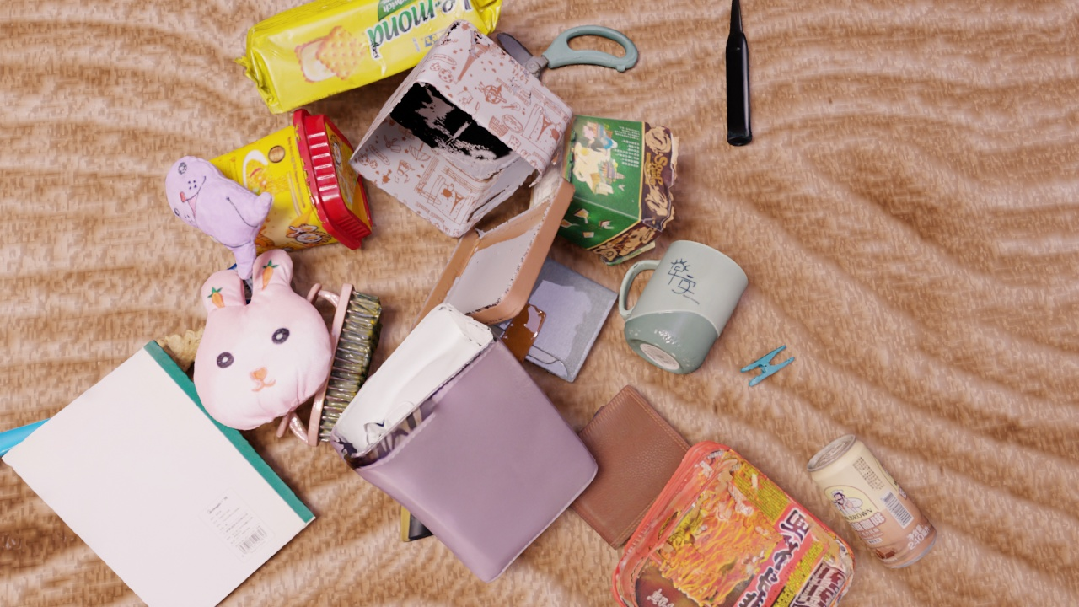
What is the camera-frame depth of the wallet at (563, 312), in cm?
74.2
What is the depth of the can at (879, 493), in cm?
72.3
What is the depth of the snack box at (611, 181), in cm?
72.2
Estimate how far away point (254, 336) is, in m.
0.637
